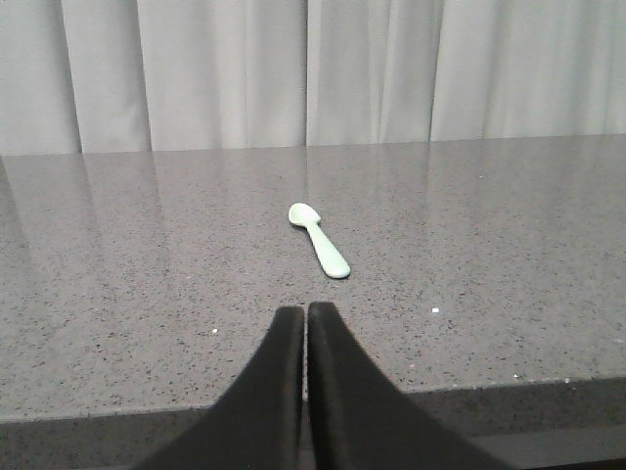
depth reading for the point at (51, 21) (centimeters):
78
far object the point at (288, 344) vs the point at (201, 151):
point at (201, 151)
distance from camera to the point at (245, 286) (centimeters):
40
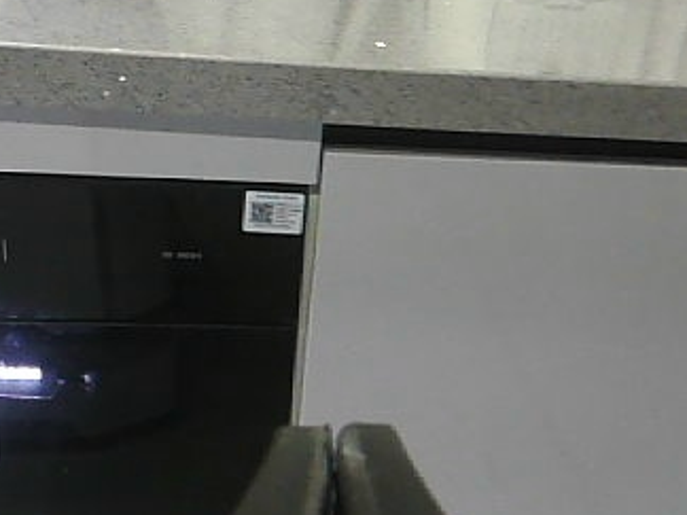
depth reading for the point at (675, 397) (centimeters):
81
distance from camera to the point at (287, 293) (centimeters):
74
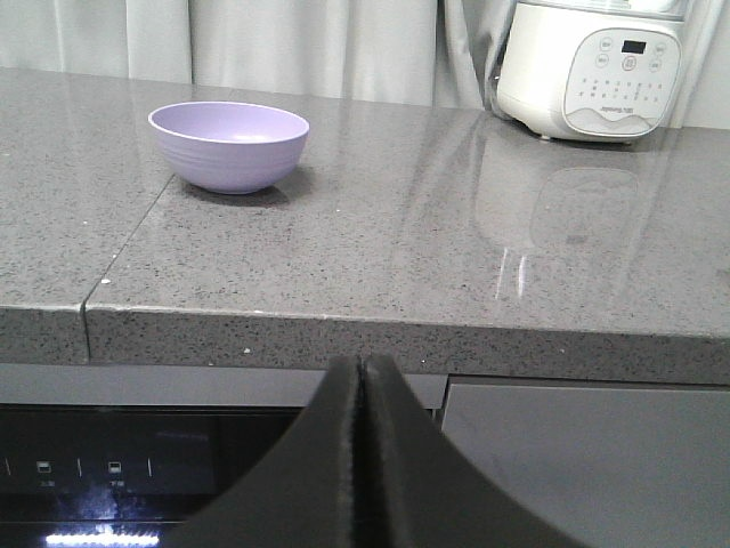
depth reading for the point at (606, 139) (centimeters):
78
distance from camera to the point at (193, 88) (centimeters):
87
